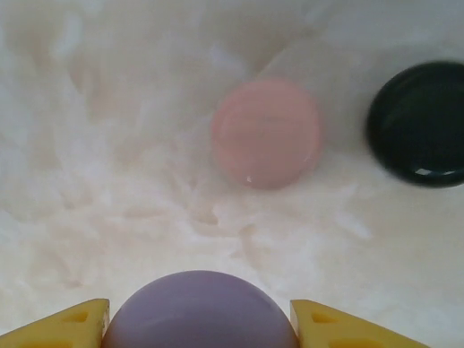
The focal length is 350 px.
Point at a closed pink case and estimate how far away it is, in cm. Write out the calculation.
Pixel: (267, 134)
Edges: (263, 78), (269, 189)
Apparent size = √((269 − 263)² + (189 − 78)²) = 111 px
Actual size ≈ 4.7 cm
Depth = focal length × actual size / apparent size = 350 × 4.7 / 111 = 14.8 cm
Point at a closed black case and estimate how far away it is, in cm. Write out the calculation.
Pixel: (427, 122)
Edges: (425, 63), (425, 186)
Apparent size = 186 − 63 = 123 px
Actual size ≈ 4.7 cm
Depth = focal length × actual size / apparent size = 350 × 4.7 / 123 = 13.4 cm
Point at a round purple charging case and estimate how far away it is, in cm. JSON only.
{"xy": [199, 326], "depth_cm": 7.7}
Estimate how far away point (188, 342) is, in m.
0.077
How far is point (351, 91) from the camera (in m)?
0.156
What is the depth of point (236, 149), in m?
0.152
